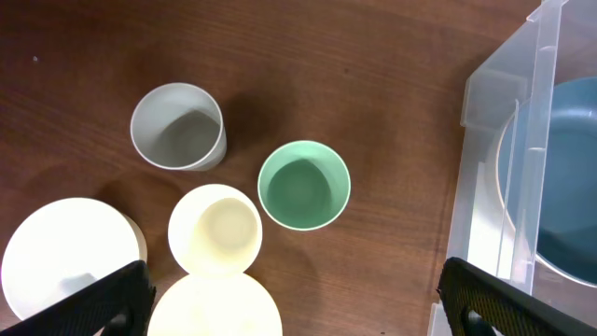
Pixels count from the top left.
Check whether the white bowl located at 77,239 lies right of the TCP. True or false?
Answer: False
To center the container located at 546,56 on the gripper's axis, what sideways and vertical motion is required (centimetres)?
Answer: 18.5 cm right; 4.9 cm up
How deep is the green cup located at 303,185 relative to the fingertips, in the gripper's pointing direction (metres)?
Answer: 0.225 m
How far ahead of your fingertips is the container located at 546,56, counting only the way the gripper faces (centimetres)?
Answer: 16.7 cm
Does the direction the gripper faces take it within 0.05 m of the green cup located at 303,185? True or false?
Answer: False
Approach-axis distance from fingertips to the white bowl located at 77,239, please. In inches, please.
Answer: 7.1 in
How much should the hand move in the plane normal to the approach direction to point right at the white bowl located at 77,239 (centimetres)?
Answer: 23.2 cm left; 13.3 cm down
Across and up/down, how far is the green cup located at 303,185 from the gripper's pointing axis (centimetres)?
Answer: 0.5 cm right; 9.3 cm down
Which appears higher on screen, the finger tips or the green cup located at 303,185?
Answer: The green cup located at 303,185
